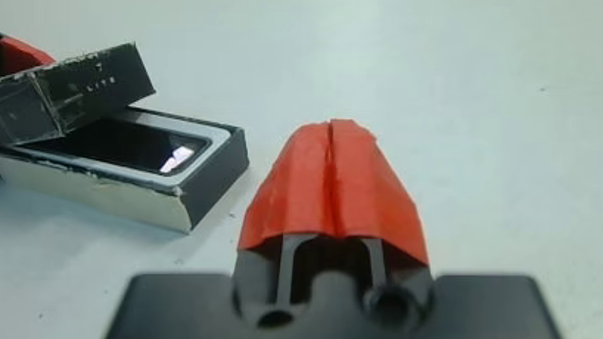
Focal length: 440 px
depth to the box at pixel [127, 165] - 18 cm
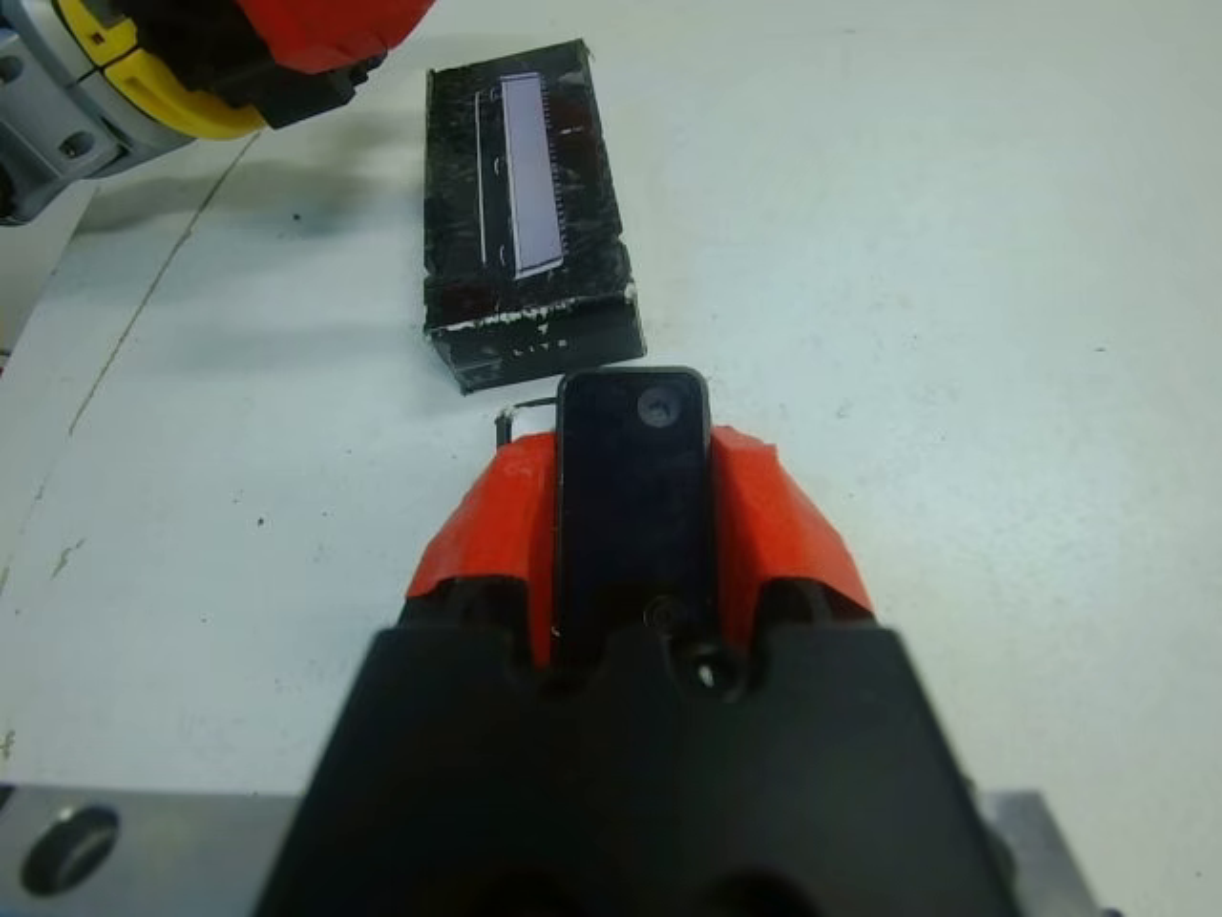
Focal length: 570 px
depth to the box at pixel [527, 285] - 15 cm
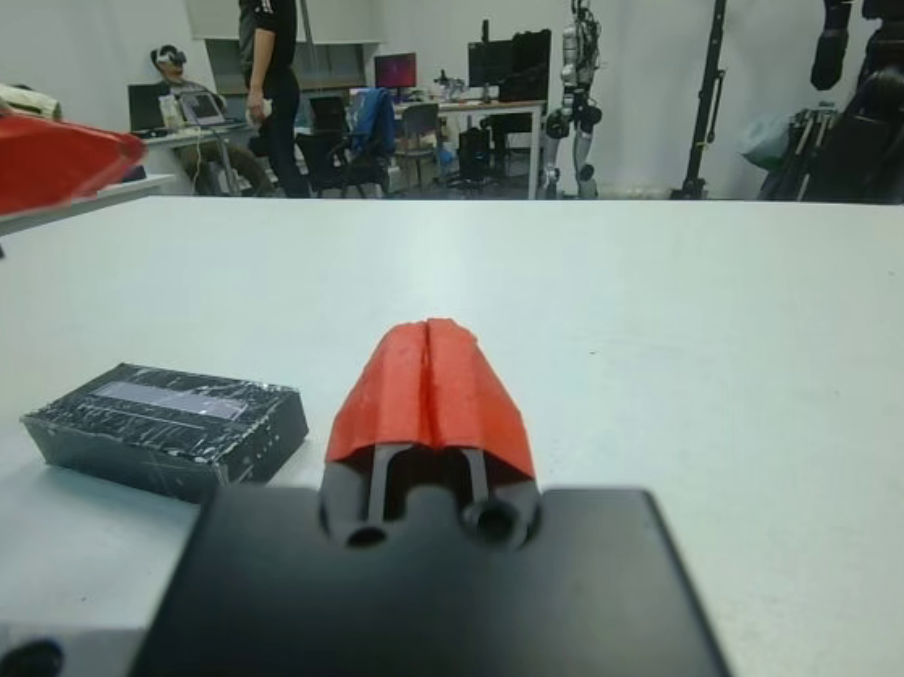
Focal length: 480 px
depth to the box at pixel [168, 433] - 20 cm
